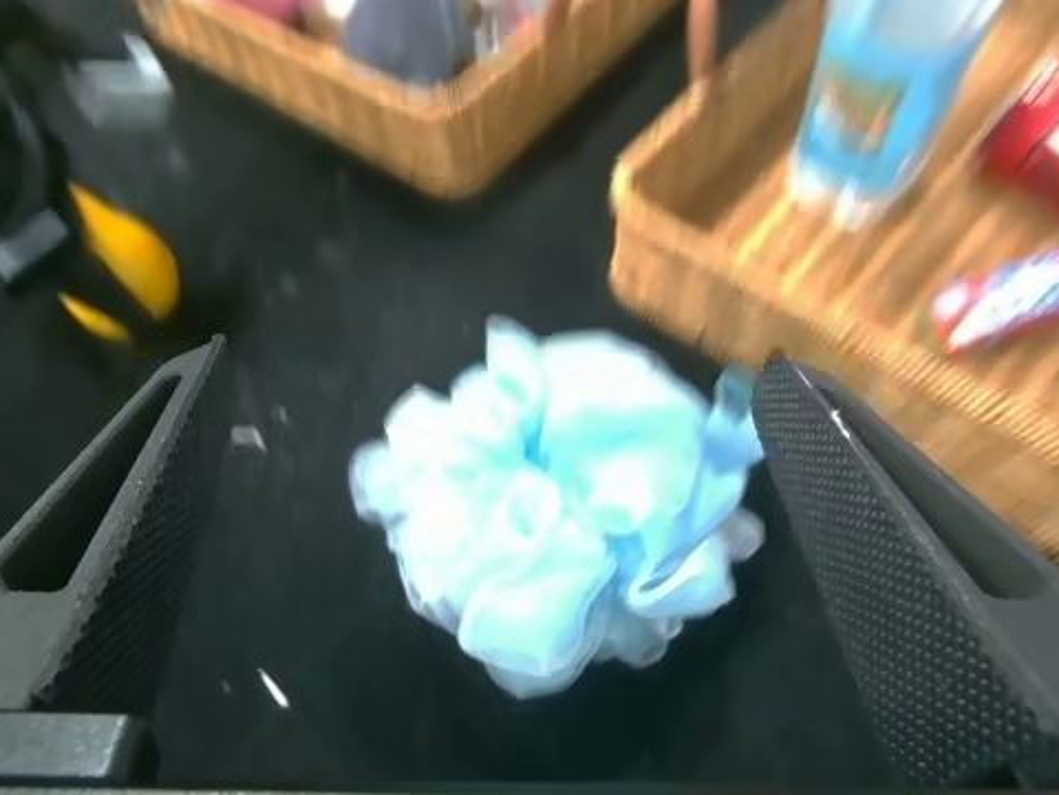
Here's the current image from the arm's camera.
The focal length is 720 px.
Edge to edge, the puff @ (568,520) spans 13.2 centimeters.
By my estimate, the puff @ (568,520) is 24.7 centimeters from the camera.
